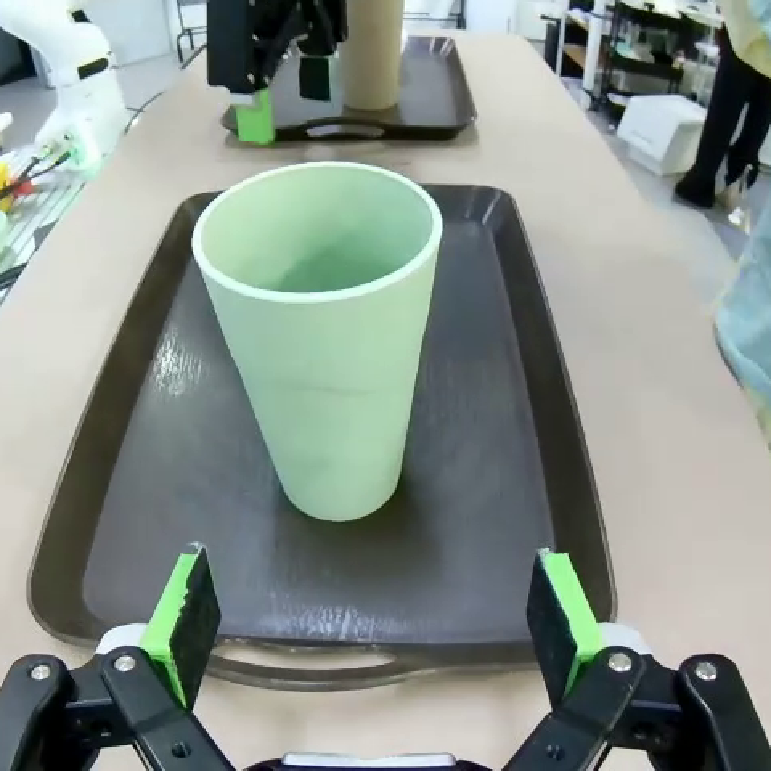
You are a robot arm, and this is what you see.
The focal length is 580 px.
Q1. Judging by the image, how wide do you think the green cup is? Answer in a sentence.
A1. Edge to edge, the green cup spans 7.3 cm.

